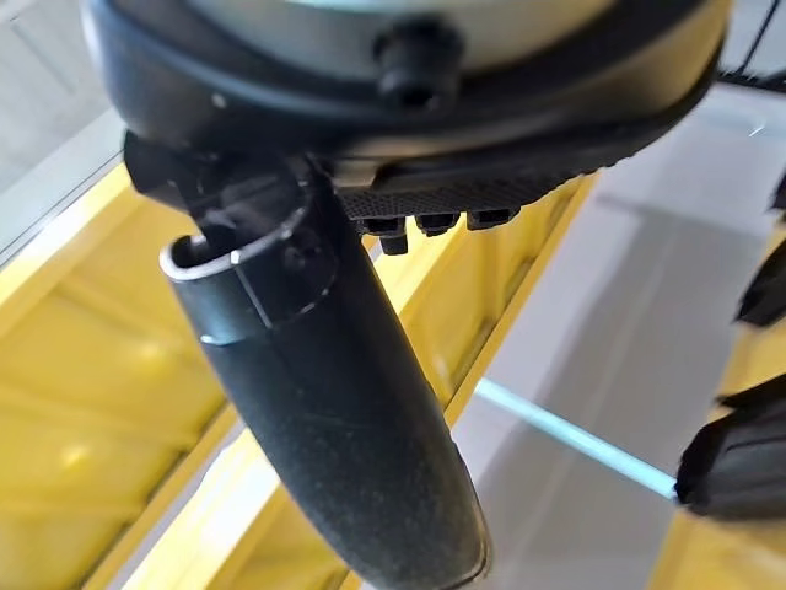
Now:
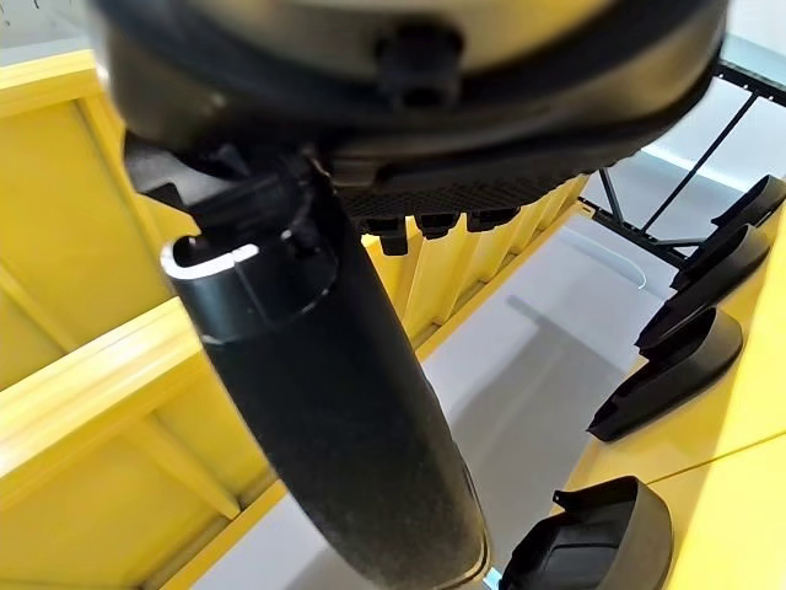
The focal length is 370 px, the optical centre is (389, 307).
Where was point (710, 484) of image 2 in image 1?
out of view
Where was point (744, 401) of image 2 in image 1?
out of view
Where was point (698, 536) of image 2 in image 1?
out of view
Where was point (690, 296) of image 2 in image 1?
out of view
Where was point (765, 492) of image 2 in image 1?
out of view
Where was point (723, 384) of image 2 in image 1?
out of view
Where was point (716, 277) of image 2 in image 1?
out of view
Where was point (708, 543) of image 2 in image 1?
out of view
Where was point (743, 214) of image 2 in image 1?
out of view
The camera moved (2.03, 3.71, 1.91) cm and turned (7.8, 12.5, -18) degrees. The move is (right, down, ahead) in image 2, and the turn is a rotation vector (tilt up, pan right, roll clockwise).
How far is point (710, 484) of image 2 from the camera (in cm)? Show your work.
Same point in image 1: out of view, so can't triangulate
Depth ≈ 32.9 cm
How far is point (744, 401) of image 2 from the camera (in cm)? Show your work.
Same point in image 1: out of view, so can't triangulate
Depth ≈ 37.7 cm
